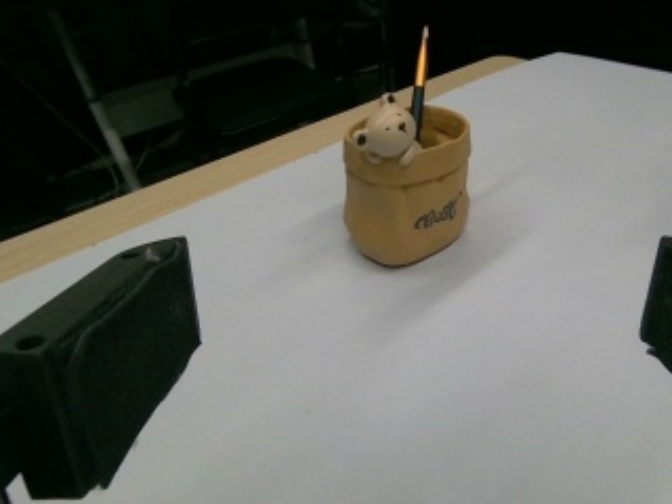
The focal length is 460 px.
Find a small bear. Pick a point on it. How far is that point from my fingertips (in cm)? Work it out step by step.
Where the fingertips would meet: at (429, 260), depth ≈ 11.2 cm
Small bear: at (383, 139), depth ≈ 23.4 cm
Forward = object depth − fingertip depth = 23.4 − 11.2 = 12.2 cm
Right of the fingertips ≈ -1.3 cm
Down from the fingertips ≈ -6.0 cm
Distance = √(forward² + right² + down²) = √(12.2² + (-1.3)² + (-6.0)²) = 13.7 cm
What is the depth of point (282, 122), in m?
1.156
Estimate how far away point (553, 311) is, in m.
0.257
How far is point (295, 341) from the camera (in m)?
0.254
